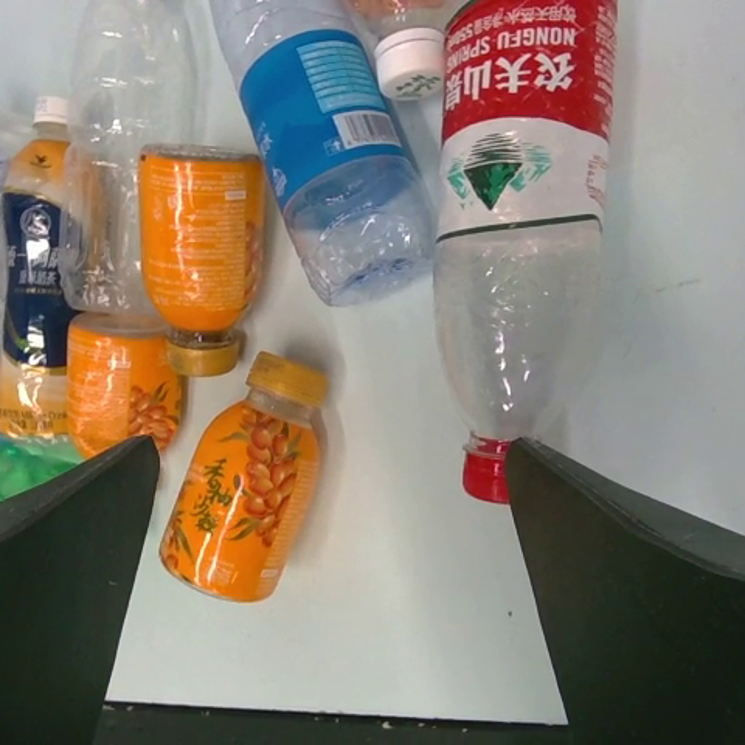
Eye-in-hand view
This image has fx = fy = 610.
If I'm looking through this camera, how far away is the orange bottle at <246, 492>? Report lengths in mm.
282 millimeters, roughly.
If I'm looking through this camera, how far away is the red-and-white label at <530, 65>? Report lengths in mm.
203 millimeters, roughly.
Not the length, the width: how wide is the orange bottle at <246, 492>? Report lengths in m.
Close to 0.060 meters.
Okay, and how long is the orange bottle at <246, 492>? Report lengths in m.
Roughly 0.114 meters at its longest.
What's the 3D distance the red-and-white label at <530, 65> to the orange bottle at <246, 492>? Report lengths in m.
My estimate is 0.207 meters.
